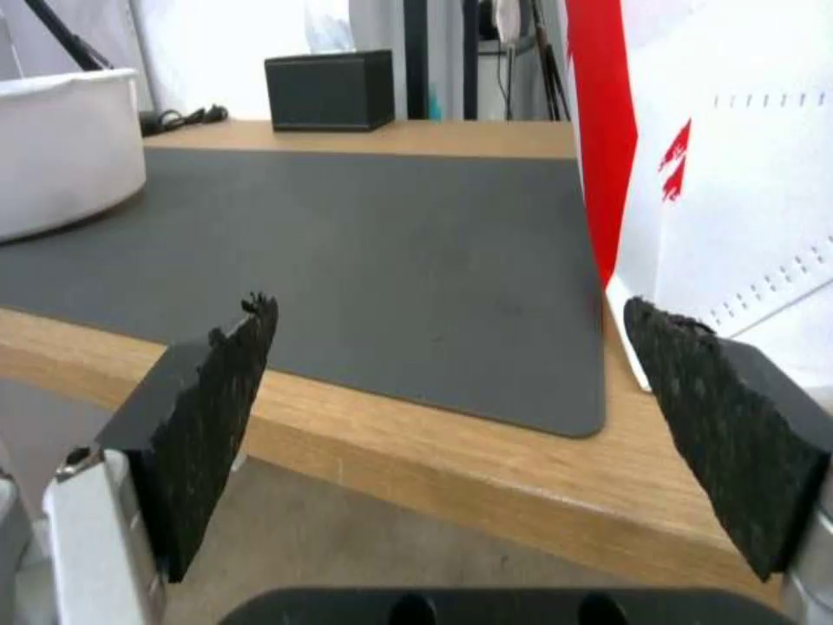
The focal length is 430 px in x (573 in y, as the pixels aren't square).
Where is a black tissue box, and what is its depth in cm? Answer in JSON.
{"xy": [319, 92], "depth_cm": 74.7}
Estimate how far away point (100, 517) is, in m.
0.06
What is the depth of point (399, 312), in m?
0.26
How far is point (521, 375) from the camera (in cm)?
20.7
